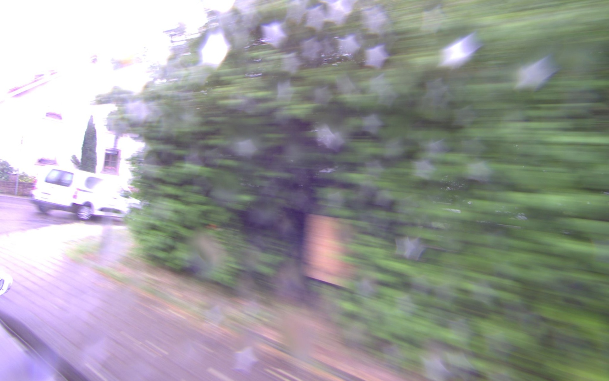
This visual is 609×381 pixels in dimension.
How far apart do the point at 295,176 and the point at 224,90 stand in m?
1.29

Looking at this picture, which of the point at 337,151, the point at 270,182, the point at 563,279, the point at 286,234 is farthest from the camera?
the point at 286,234

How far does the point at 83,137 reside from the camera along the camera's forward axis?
69.3ft

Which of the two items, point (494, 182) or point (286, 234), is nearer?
point (494, 182)

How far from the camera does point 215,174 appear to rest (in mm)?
3858

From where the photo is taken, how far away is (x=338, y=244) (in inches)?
131

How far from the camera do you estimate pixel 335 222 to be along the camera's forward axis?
133 inches

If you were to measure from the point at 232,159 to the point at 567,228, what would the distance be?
331 centimetres

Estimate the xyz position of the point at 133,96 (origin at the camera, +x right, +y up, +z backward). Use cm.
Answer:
(-187, 107, -340)

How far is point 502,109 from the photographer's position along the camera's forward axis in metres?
2.15

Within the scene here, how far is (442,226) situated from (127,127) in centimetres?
395

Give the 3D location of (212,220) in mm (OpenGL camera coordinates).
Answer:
(-1181, -262, -3954)

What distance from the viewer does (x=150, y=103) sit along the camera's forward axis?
11.6 feet

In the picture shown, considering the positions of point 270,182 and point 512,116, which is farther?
point 270,182

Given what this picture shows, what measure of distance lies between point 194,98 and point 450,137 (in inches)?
114

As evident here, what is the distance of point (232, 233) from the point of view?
4.64 meters

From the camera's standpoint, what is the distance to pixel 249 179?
12.2 feet

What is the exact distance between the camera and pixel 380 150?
2.67 m

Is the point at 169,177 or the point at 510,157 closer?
the point at 510,157

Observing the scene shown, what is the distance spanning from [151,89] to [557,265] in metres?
4.25

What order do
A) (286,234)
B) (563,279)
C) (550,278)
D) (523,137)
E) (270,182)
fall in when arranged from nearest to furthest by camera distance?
(563,279)
(550,278)
(523,137)
(270,182)
(286,234)

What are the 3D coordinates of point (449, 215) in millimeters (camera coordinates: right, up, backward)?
(1068, -116, -2319)

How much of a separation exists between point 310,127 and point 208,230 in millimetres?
1758
